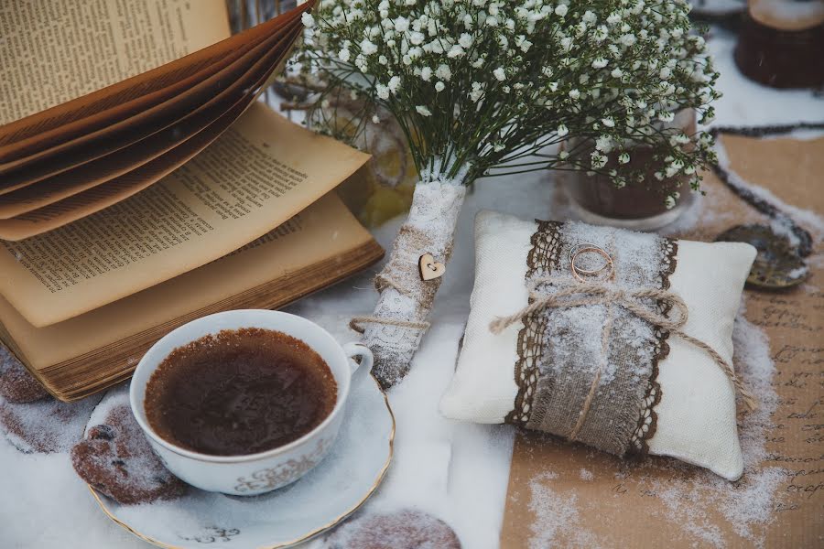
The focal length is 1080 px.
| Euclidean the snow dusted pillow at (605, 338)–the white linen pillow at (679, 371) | 3.7 centimeters. |
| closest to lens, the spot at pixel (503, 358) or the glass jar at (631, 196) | The spot at pixel (503, 358). |
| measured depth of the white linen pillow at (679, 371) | 49.4 centimeters. |
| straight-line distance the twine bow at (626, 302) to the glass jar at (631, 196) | 12.3 centimeters. |
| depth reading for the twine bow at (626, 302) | 49.9 centimeters. |
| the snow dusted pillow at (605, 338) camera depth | 49.1 centimeters. |
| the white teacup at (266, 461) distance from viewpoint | 44.4 centimeters. |
